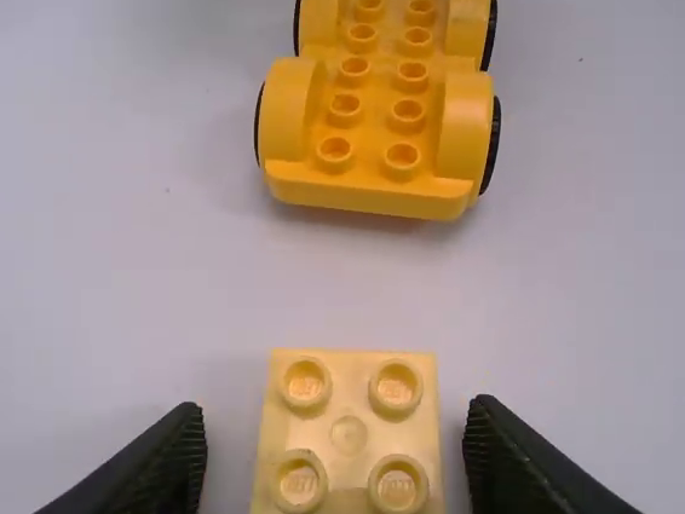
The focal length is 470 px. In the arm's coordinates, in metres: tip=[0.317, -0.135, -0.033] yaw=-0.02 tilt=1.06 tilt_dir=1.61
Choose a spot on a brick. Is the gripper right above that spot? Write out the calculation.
Brick: pixel (349, 443)
Going straight down, the gripper lands at: (337, 426)
Gap right in the picture ≈ 0.003 m
Gap up in the picture ≈ -0.006 m
Picture right, in the arm's axes = (cos(yaw), sin(yaw)) = (cos(-0.02), sin(-0.02)) = (1.000, -0.020)
Picture up, in the arm's axes = (-sin(yaw), cos(yaw)) = (0.020, 1.000)
Move = gap right × picture right + gap up × picture up = 0.003 × (1.000, -0.020) + (-0.006) × (0.020, 1.000) = (0.003, -0.006) m
New position = tip + move = (0.317, -0.135) + (0.003, -0.006) = (0.320, -0.141) m
Length of the move = √(0.003² + (-0.006)²) = 0.007 m
Lined up (within 0.02 m)? 0.007 < 0.02, so yes
